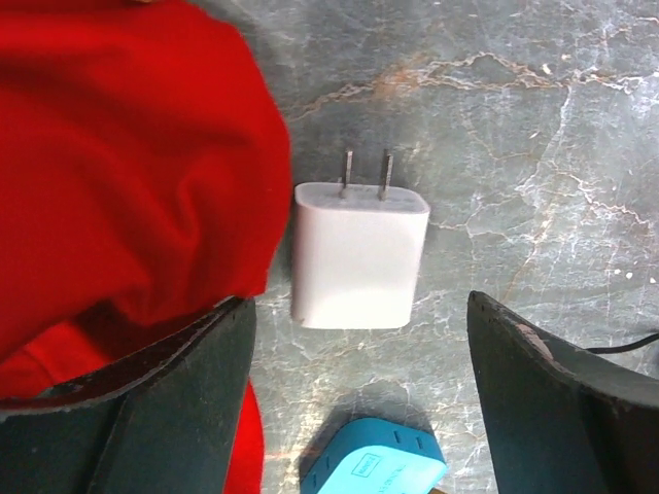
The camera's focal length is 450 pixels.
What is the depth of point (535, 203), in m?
0.170
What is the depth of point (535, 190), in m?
0.168
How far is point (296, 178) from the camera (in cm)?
15.0
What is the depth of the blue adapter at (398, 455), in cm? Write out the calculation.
Real span ≈ 5.6 cm
Endpoints: (321, 455), (442, 455)
Span in pixels = 442 - 321 = 121 px
Distance = focal length × real span / span in pixels = 450 × 5.6 / 121 = 20.8 cm
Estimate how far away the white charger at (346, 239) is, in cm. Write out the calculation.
Real span ≈ 4.0 cm
Endpoints: (294, 238), (423, 242)
Span in pixels = √((423 - 294)² + (242 - 238)²) = 129 px
Distance = focal length × real span / span in pixels = 450 × 4.0 / 129 = 14.0 cm
